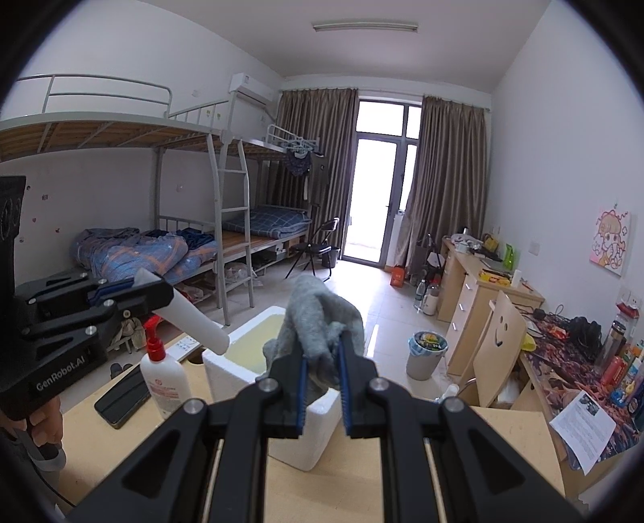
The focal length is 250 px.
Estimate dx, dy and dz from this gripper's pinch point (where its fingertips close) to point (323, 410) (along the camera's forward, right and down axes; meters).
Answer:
(0.097, 0.000, 0.103)

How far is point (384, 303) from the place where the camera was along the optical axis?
2.630 m

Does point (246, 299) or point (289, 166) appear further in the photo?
point (289, 166)

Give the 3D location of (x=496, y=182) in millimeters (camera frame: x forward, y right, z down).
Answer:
(2412, 2207, -1170)

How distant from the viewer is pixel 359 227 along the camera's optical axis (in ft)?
12.323

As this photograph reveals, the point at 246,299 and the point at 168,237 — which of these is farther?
the point at 246,299

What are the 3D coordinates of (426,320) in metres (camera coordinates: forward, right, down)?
(2.333, 1.062, 0.479)

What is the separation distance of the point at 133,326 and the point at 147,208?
4.350 ft

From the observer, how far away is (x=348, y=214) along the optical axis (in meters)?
3.639

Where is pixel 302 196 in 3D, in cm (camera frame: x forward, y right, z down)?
(369.7, -32.0, -119.4)

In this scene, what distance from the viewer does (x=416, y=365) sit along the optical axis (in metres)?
1.476

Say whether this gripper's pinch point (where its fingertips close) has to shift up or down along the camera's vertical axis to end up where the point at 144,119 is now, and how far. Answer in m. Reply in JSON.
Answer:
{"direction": "up", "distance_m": 0.908}

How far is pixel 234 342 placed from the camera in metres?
0.319

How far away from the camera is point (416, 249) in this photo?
3067 millimetres

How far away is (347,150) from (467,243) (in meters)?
2.150

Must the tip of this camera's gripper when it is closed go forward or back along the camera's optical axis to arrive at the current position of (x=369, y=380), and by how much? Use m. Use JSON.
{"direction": "back", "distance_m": 0.046}

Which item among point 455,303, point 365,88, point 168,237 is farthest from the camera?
point 365,88

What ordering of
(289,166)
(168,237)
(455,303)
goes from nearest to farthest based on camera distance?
1. (168,237)
2. (455,303)
3. (289,166)

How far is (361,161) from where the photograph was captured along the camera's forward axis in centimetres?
345.4

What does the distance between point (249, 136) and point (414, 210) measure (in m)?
2.639

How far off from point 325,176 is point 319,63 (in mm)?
1869

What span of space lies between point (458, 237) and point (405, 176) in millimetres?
1347

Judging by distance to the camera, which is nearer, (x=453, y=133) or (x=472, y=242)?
(x=472, y=242)

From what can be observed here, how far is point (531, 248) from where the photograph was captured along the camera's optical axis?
56.86 inches

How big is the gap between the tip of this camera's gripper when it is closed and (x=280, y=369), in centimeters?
4.2

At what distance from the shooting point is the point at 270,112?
331.1cm

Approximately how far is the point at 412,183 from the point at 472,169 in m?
0.924
